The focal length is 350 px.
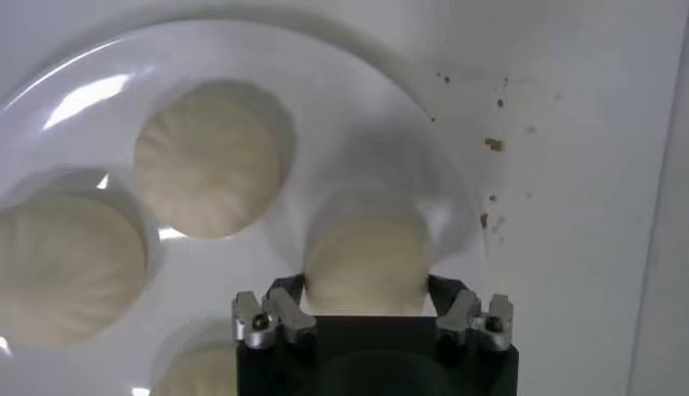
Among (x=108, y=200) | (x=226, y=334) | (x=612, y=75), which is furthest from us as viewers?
(x=612, y=75)

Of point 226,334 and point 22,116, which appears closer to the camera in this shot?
point 22,116

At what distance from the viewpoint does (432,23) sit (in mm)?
238

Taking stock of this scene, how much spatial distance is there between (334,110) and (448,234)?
0.11 metres

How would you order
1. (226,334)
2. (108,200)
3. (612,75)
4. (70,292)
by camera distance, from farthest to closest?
(612,75) → (226,334) → (108,200) → (70,292)

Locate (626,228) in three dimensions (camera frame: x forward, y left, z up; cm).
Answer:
(27.9, -22.2, -2.3)

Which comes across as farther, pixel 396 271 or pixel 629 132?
pixel 629 132

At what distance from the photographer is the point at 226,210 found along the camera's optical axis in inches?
7.93

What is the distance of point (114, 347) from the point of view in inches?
8.64

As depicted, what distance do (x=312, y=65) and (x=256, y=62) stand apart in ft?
0.11

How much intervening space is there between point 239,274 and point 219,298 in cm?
2.0

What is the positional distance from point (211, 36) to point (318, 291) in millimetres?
163

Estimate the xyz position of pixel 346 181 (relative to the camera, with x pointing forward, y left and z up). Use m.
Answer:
(0.234, 0.002, 0.012)

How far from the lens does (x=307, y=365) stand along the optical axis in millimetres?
133

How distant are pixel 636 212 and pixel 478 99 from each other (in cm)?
16.3

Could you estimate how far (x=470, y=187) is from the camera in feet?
0.83

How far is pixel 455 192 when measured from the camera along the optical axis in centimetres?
23.8

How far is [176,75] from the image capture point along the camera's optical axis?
0.662 feet

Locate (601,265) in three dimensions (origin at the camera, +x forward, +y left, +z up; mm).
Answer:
(278, -201, -52)

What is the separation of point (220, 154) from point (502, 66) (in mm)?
201

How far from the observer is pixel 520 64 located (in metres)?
0.25

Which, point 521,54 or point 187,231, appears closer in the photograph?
point 187,231

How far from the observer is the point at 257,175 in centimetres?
20.6
